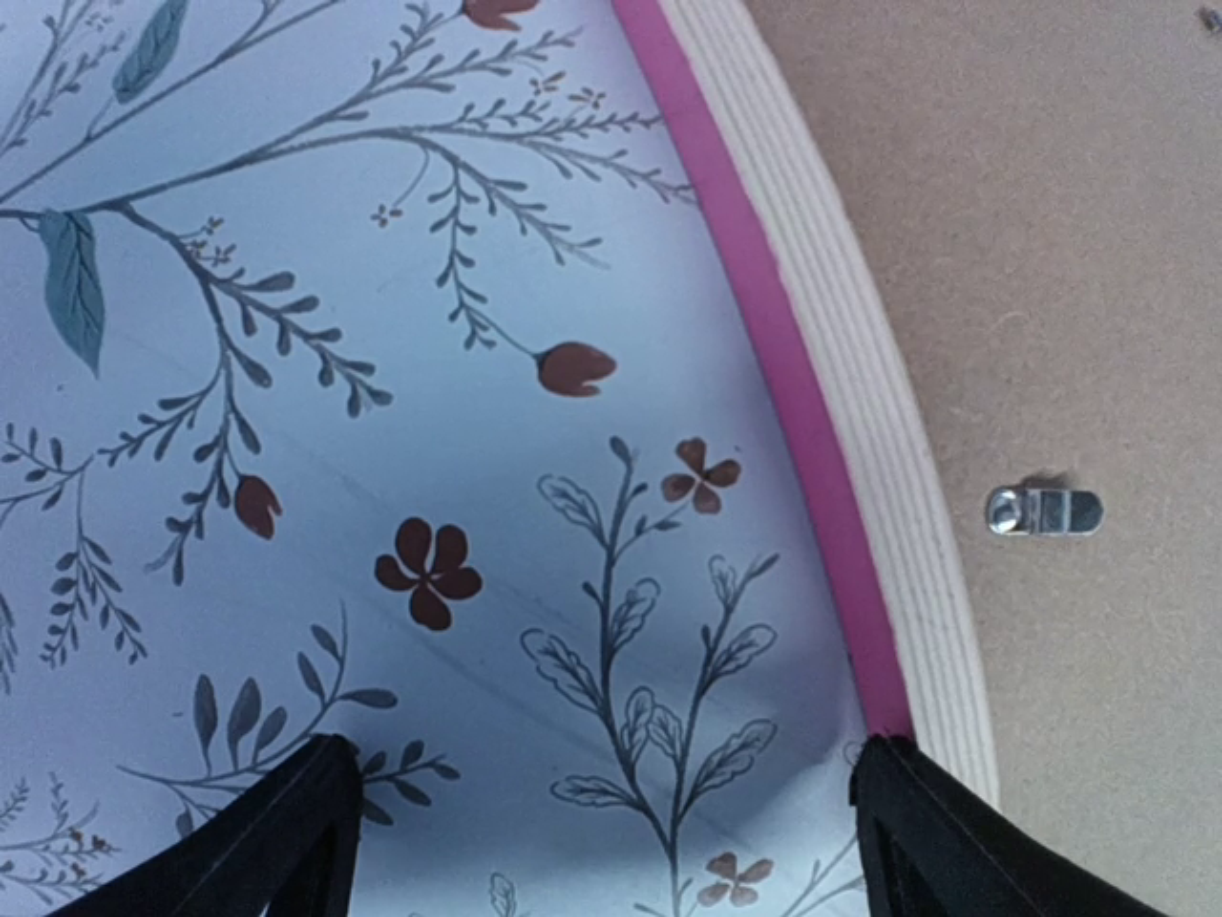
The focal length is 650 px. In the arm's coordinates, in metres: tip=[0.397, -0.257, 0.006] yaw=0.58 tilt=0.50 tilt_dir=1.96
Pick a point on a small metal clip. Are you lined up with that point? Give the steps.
Small metal clip: pixel (1020, 511)
Going straight down, the gripper lands at: (603, 763)
Error right in the image ≈ 0.075 m
Error up in the image ≈ 0.041 m
Image right, in the arm's axes = (cos(yaw), sin(yaw)) = (cos(0.58), sin(0.58)) = (0.836, 0.548)
Image up, in the arm's axes = (-sin(yaw), cos(yaw)) = (-0.548, 0.836)
Move = error right * image right + error up * image up = 0.075 * (0.836, 0.548) + 0.041 * (-0.548, 0.836) = (0.040, 0.075) m
Target = tip + move = (0.397, -0.257) + (0.040, 0.075) = (0.437, -0.182) m
Length of the move = sqrt(0.040^2 + 0.075^2) = 0.085 m
Lined up (within 0.02 m)? 0.085 >= 0.02, so no
